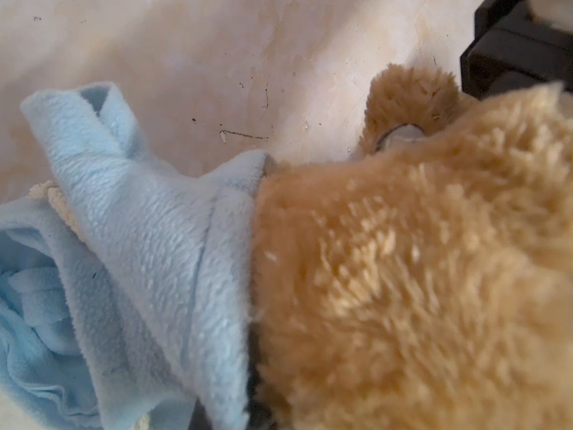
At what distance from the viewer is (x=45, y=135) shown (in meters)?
0.093

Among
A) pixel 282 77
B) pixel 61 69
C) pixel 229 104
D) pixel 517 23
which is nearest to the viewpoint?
pixel 517 23

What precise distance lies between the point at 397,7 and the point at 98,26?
24.1cm

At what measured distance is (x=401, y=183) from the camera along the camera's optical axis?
0.076 meters

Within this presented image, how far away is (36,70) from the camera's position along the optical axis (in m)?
0.154

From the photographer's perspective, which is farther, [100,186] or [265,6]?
[265,6]

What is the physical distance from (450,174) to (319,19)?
0.710ft

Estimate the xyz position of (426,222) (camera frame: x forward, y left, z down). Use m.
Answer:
(0.072, -0.027, 0.001)

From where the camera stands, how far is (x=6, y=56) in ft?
0.481

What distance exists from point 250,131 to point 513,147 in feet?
0.538

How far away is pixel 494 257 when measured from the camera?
0.232 feet

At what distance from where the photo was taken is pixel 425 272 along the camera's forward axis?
0.228 ft

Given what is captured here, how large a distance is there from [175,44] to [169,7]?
0.073ft

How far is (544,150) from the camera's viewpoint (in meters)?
0.076

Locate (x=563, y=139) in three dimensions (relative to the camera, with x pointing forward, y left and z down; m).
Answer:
(0.077, -0.055, -0.015)

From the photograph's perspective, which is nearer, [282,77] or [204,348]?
[204,348]

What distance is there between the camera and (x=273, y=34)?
0.229m

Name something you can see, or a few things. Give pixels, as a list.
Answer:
- light-blue fleece shirt (138, 265)
